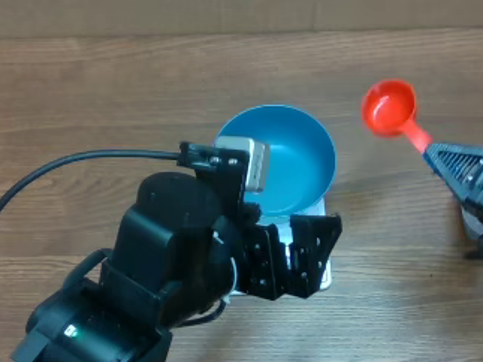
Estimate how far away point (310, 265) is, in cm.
54.6
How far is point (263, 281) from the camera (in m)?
0.558
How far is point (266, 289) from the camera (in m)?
0.559
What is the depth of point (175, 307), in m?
0.500
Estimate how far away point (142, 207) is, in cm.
43.6
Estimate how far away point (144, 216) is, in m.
0.431
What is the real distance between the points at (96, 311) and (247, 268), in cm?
14.3
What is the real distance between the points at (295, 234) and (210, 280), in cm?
8.2
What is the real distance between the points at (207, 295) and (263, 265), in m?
0.056
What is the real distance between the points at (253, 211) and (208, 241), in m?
0.205
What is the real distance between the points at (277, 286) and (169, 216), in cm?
14.4
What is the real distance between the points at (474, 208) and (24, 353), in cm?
48.0
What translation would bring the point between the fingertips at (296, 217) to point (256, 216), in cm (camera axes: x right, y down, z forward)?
-3.8, -0.4, 2.9
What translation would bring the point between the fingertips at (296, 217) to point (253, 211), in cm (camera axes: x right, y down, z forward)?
-4.1, -0.8, 2.4
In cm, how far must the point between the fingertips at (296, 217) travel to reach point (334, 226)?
5.8
